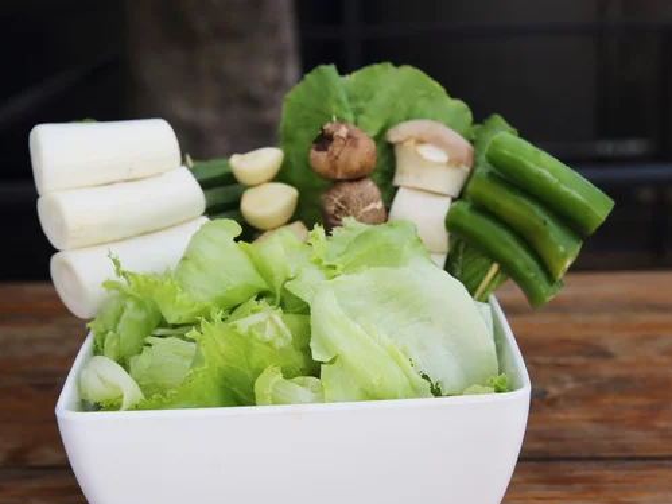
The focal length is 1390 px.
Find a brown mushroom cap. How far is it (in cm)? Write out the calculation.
Pixel: (435, 139)
Opposite edges: (395, 126), (473, 154)
Size in pixels = √((473 - 395)² + (154 - 126)²) = 83 px
Real size ≈ 3.4 cm
Depth = focal length × real size / size in pixels = 1390 × 3.4 / 83 = 56.9 cm
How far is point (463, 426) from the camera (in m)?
0.431
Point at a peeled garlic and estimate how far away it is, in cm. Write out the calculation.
Pixel: (268, 205)
Opposite edges: (241, 213), (298, 196)
Size in pixels = √((298 - 241)² + (213 - 196)²) = 59 px
Real size ≈ 2.5 cm
Depth = focal length × real size / size in pixels = 1390 × 2.5 / 59 = 58.9 cm
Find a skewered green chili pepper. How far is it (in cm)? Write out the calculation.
Pixel: (550, 181)
Opposite edges: (490, 140), (605, 218)
Size in pixels = √((605 - 490)² + (218 - 140)²) = 139 px
Real size ≈ 5.4 cm
Depth = focal length × real size / size in pixels = 1390 × 5.4 / 139 = 54.0 cm
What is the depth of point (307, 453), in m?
0.430
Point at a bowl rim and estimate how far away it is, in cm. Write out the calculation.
Pixel: (294, 408)
Opposite edges: (55, 413), (528, 376)
Size in pixels = √((528 - 55)² + (413 - 376)²) = 474 px
Real size ≈ 15.0 cm
Depth = focal length × real size / size in pixels = 1390 × 15.0 / 474 = 44.0 cm
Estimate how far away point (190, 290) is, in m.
0.488
